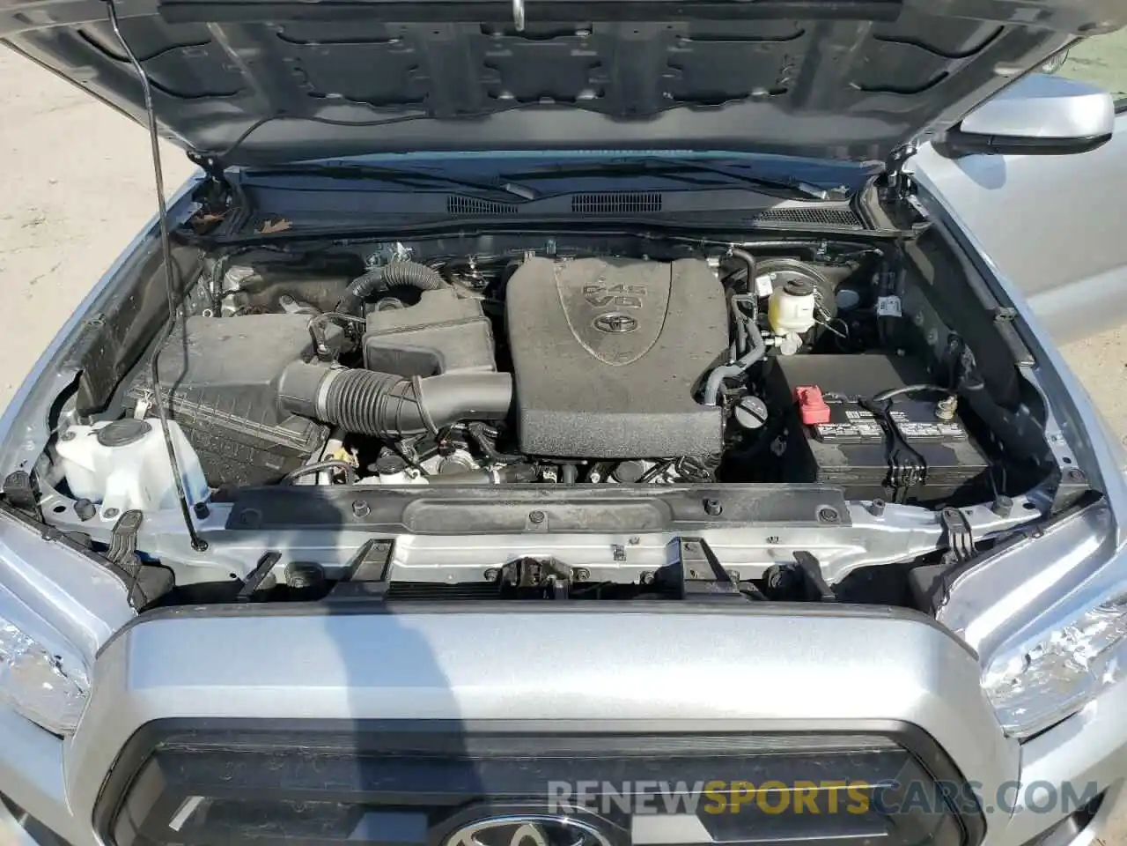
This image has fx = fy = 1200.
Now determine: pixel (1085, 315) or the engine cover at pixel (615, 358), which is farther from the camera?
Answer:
Pixel (1085, 315) sits farther back.
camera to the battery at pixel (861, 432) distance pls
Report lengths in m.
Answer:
The battery at pixel (861, 432) sits about 1.703 meters away.
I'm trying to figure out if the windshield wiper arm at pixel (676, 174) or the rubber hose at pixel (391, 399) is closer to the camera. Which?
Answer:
The rubber hose is the nearer one.
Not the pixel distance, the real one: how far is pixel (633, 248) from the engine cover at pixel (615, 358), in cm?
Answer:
About 35.2 centimeters apart.
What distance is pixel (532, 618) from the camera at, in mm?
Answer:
Approximately 1339 millimeters.
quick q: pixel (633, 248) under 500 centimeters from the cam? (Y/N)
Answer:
Y
